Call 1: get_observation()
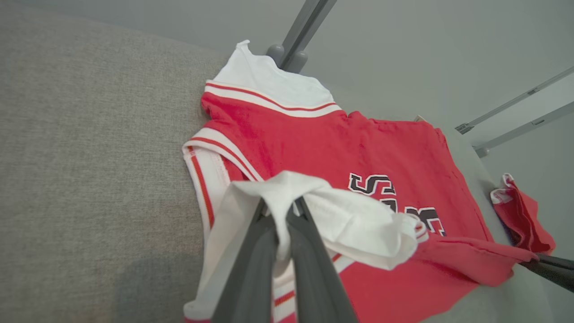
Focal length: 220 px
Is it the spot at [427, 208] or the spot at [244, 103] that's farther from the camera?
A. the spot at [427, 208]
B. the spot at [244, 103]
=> A
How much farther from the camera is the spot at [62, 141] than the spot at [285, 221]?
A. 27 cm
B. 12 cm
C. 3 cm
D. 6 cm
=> D
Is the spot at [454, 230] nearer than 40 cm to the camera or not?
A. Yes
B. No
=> A
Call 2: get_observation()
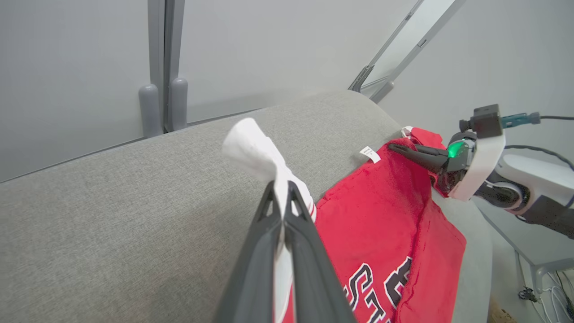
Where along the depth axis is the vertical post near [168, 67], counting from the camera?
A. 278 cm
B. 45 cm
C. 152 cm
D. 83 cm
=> B
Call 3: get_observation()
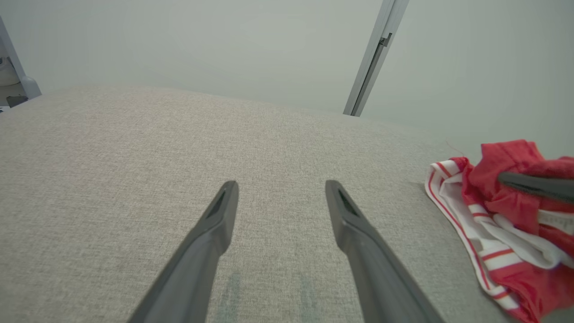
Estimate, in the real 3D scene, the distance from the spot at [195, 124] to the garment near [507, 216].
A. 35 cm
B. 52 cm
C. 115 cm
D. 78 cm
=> A
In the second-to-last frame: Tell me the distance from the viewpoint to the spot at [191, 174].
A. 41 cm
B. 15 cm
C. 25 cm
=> C
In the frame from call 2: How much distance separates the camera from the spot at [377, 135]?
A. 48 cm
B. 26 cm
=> A
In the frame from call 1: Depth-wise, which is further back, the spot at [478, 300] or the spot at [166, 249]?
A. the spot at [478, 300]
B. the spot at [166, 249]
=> A
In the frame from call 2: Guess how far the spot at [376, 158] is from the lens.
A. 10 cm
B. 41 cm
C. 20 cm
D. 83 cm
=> B
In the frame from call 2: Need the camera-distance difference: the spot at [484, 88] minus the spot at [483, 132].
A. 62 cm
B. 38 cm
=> A
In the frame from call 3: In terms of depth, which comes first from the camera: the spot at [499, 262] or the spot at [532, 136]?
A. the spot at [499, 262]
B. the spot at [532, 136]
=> A
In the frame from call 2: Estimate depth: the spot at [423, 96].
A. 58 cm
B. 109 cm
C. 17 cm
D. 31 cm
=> B
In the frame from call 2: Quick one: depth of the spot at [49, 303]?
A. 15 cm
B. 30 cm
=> A
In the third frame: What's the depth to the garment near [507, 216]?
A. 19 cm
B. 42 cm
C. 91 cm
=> A
